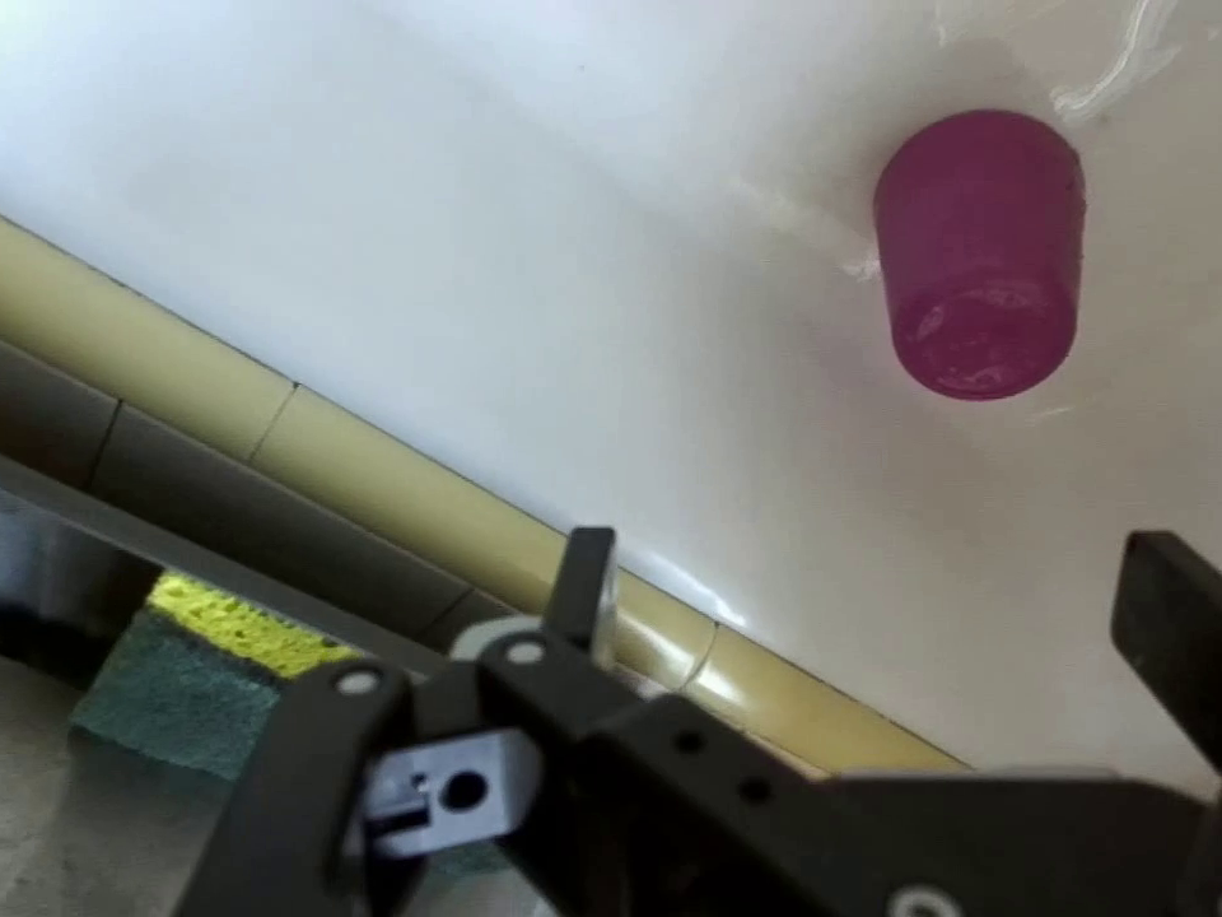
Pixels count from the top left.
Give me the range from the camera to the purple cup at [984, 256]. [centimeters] The z-distance from the camera to the purple cup at [984, 256] is 28.8 centimetres.
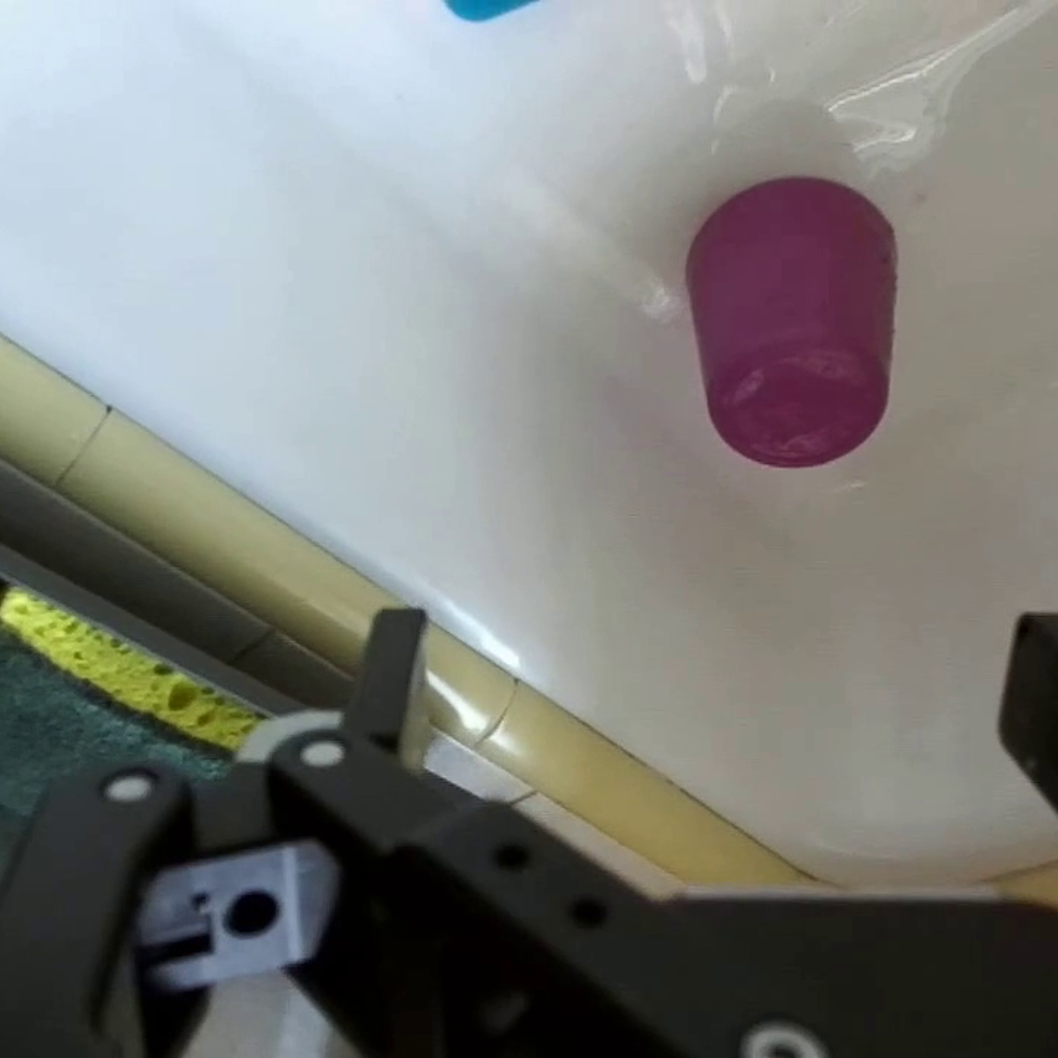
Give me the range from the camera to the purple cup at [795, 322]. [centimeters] The z-distance from the camera to the purple cup at [795, 322] is 33.8 centimetres.
